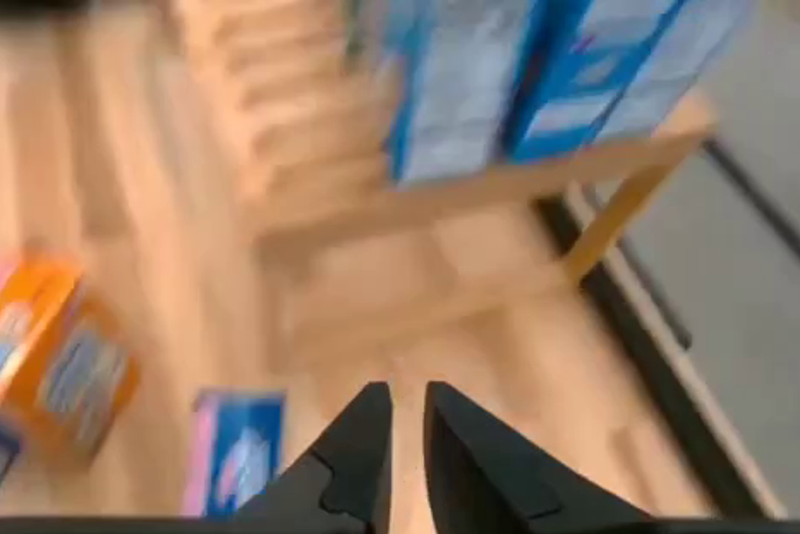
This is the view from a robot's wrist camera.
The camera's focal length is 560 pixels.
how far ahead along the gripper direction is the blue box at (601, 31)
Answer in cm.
12.3 centimeters

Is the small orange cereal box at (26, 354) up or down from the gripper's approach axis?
down

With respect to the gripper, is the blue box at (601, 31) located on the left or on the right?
right

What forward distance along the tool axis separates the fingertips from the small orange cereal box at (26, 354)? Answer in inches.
5.1 inches

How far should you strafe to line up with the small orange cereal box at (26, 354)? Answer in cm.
16.0 centimeters left

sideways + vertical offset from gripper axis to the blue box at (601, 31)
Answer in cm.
7.6 centimeters right; 8.0 centimeters up

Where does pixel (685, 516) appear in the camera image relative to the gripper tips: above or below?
below

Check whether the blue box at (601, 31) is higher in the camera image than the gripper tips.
yes

